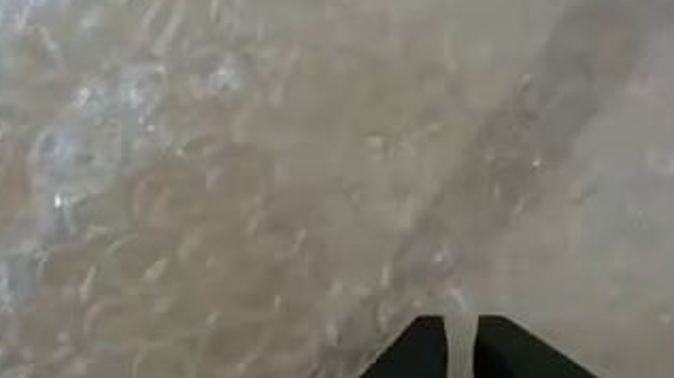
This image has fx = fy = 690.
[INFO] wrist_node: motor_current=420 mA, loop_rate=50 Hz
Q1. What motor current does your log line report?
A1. The log line reports a motor current of 420 mA.

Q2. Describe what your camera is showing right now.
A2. A blurry close-up of clear plastic that looks like bubble wrap over a beige-grey surface fills the view, with the two dark tips of my gripper at the bottom edge.

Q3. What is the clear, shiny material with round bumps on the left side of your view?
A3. It looks like bubble wrap.

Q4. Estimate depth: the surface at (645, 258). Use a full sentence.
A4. The distance from the camera to the surface at (645, 258) is 118 millimeters.

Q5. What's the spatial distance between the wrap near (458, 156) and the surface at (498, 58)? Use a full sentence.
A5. The 3D distance between the wrap near (458, 156) and the surface at (498, 58) comes to 19 millimeters.

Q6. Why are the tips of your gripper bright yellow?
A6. They aren't yellow; the gripper tips in view are black.

